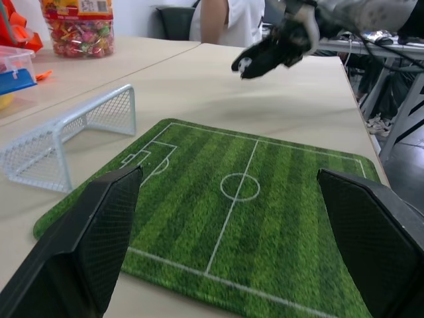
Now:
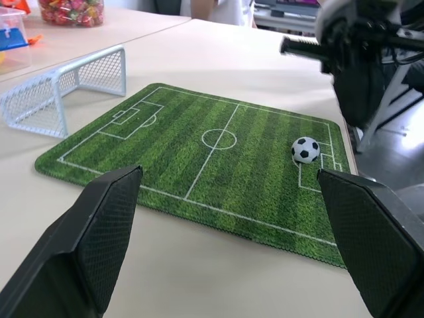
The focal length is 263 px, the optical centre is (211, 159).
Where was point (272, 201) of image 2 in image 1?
[310, 274]
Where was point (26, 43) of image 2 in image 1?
[34, 82]
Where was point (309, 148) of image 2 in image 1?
hidden
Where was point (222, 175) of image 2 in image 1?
[248, 237]
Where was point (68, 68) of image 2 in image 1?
[72, 118]
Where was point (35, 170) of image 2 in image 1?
[33, 237]
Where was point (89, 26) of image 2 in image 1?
[99, 56]
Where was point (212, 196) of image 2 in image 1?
[237, 268]
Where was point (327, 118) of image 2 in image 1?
[358, 153]
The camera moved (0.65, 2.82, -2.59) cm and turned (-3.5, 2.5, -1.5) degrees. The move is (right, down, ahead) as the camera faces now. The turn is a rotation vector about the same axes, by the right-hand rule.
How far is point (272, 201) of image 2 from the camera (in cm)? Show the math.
Same point in image 1: (310, 274)
Lens distortion: small
Without the rotation = (310, 274) rotated by (3.5, -2.5, 1.5) degrees = (292, 256)
Disparity in y = 256 - 201 = 55 px
Pixels from centre = 256 - 159 = 97 px
Depth = (focal length * move down - pixels from centre * move ahead) / disparity = (263 * 2.82 - 97 * (-2.59)) / 55 = (741.66 - (-251.23)) / 55 = 992.89 / 55 = 18.1 cm
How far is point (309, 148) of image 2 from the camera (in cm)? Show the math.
Same point in image 1: hidden, so can't triangulate
Depth ≈ 21.7 cm
